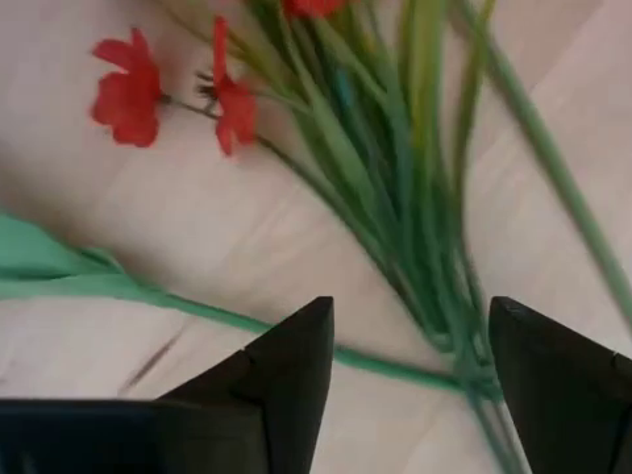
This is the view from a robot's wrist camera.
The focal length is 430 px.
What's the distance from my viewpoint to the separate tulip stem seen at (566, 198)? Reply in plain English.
Somewhere near 5.5in.
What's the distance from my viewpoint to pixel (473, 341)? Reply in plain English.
Somewhere near 5.5in.
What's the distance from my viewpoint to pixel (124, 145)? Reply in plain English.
Somewhere near 6.1in.
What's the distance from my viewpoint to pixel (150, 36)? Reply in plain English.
Somewhere near 6.0in.
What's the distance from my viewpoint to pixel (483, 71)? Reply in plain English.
Somewhere near 5.5in.
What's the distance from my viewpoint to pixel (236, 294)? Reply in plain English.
Somewhere near 6.0in.
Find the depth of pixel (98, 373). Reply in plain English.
Depth: 6.2in.
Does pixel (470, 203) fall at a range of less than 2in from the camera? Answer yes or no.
no
